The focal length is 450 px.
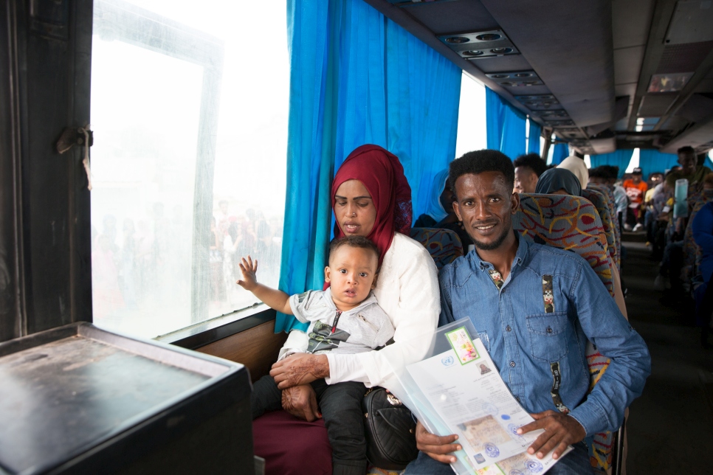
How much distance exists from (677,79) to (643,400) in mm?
4418

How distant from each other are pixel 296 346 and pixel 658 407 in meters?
2.66

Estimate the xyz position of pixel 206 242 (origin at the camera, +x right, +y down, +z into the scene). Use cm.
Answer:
(-60, 2, 183)

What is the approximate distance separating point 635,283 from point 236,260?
6.78 m

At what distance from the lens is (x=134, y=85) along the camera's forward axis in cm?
149

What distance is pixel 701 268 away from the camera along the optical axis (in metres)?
4.09

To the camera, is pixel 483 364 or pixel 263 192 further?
pixel 263 192

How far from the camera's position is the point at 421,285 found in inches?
71.1

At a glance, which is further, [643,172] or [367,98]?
[643,172]

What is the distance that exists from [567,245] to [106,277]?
5.78 ft

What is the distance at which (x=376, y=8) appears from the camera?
8.36 feet

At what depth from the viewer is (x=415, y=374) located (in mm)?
1504

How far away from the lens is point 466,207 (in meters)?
1.86

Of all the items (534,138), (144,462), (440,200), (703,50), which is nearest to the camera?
(144,462)

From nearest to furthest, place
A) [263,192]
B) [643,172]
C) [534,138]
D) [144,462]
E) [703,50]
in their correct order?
[144,462] → [263,192] → [703,50] → [534,138] → [643,172]

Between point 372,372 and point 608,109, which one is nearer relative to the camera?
point 372,372

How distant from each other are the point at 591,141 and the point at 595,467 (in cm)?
1013

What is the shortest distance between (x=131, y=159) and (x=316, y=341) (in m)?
0.97

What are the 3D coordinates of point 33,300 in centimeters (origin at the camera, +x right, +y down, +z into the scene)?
(-80, 16, 113)

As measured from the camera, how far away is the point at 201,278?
72.0 inches

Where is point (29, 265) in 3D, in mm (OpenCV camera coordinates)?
(-810, 70, 1126)

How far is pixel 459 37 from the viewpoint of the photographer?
312cm

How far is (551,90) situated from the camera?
4.85 m
